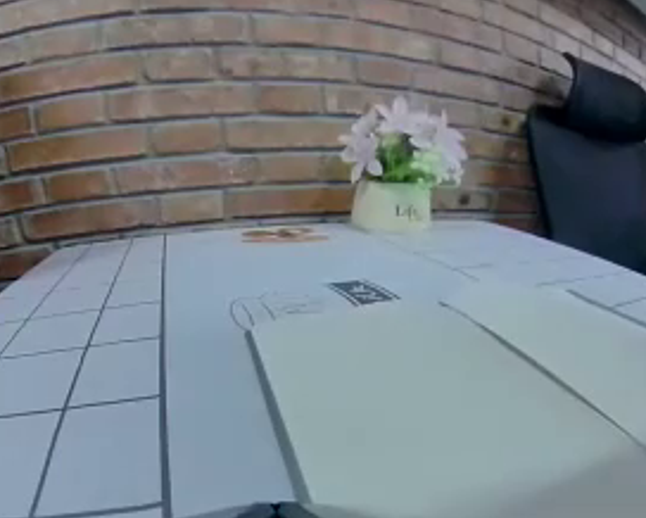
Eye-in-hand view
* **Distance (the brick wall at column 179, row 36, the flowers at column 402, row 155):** 40.3 centimeters
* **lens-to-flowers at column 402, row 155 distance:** 51.4 centimeters
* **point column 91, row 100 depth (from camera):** 50.1 centimeters
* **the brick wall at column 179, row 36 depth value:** 53.1 centimeters
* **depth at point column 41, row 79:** 46.0 centimeters
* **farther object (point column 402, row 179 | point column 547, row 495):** Point column 402, row 179
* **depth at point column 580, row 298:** 32.5 centimeters
